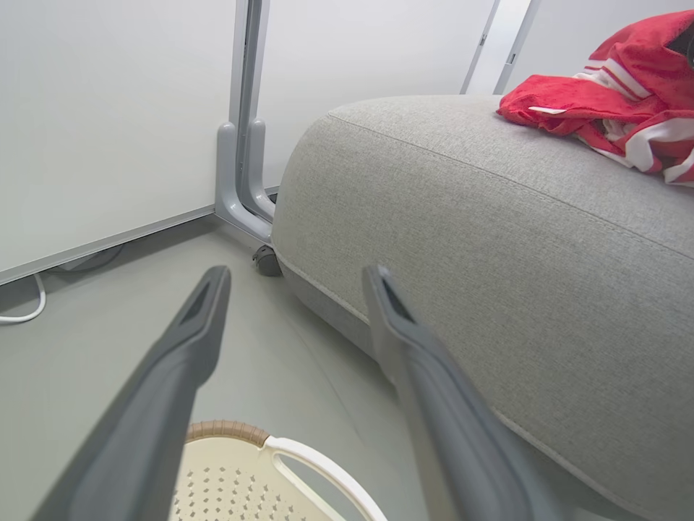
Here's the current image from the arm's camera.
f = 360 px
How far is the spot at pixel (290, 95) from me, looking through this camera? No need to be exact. 72 centimetres
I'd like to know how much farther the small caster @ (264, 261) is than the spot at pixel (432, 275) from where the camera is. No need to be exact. 28 centimetres
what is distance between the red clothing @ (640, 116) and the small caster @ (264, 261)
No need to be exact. 55 centimetres
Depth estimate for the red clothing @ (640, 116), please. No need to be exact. 35 centimetres
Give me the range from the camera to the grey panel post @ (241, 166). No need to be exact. 71 centimetres
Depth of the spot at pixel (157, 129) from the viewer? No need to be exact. 51 centimetres
